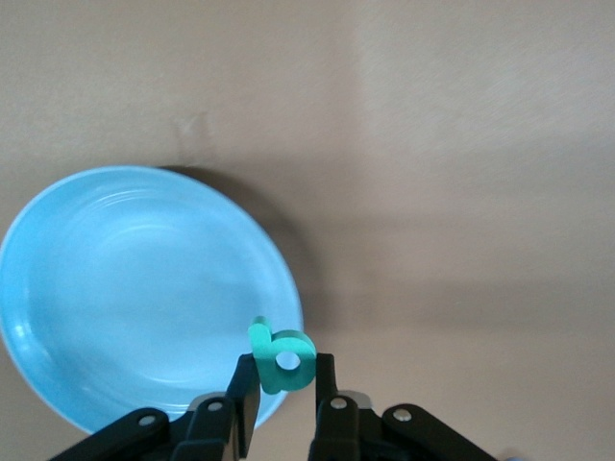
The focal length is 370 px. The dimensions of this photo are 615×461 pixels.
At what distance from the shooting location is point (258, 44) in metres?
0.210

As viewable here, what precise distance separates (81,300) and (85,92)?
13.7cm

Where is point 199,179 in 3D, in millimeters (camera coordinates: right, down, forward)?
(-69, -35, 232)

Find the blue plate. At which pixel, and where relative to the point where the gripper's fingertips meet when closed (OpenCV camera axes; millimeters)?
(58, 251), offset (-154, -52, 76)

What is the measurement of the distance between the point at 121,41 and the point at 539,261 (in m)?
0.284

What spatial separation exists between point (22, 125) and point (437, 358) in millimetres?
309

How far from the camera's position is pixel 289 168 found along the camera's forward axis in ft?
0.742

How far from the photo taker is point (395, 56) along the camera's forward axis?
206 millimetres

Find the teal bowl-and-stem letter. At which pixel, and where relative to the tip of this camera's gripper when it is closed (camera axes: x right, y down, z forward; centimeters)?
[281,358], offset (-0.3, -0.7, 0.2)

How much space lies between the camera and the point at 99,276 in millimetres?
250

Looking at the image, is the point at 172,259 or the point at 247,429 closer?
the point at 247,429

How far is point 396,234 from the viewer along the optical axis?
0.759 feet

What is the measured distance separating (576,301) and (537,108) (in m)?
0.123

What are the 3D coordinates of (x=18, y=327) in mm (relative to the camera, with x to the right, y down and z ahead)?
(-193, 62, 244)

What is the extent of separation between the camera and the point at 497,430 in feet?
0.855

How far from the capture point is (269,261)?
224mm

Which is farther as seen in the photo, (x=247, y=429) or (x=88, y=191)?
(x=88, y=191)

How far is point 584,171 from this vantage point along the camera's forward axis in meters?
0.213

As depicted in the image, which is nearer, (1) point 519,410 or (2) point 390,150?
(2) point 390,150
